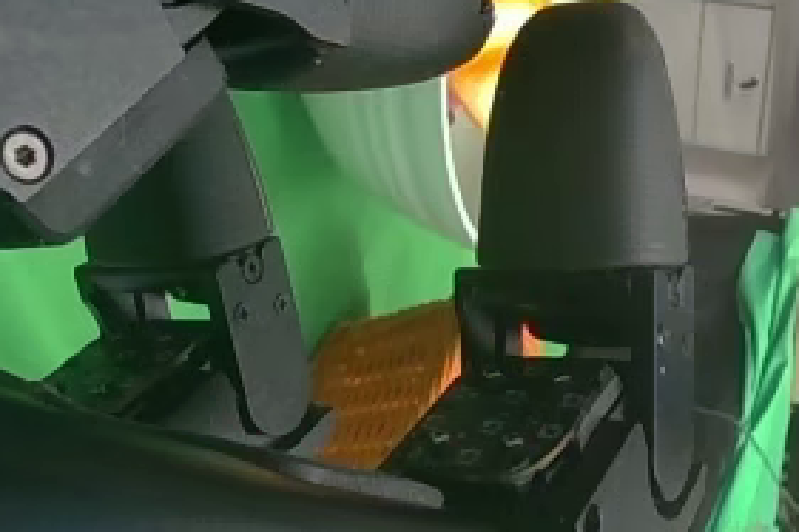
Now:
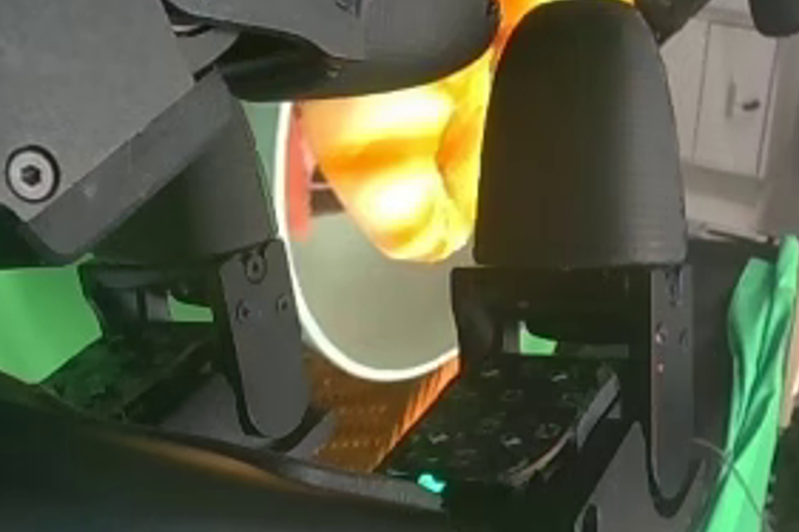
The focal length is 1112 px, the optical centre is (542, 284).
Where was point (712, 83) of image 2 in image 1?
[709, 63]
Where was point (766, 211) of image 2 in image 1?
[769, 187]
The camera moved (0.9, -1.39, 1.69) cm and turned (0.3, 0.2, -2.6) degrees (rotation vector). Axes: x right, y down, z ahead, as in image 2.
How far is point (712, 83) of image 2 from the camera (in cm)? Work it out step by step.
In image 1: (709, 63)
Lens distortion: small
Corrected for the turn = (709, 63) rotated by (-0.3, -0.2, 2.6) degrees = (715, 77)
Parallax in y = 77 - 83 = -6 px, too small to triangulate
Estimated depth ~ 220.8 cm
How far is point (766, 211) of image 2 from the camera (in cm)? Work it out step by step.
In image 1: (769, 187)
Lens distortion: small
Corrected for the turn = (769, 187) rotated by (-0.3, -0.2, 2.6) degrees = (769, 203)
Parallax in y = 203 - 211 = -8 px, too small to triangulate
Estimated depth ~ 234.1 cm
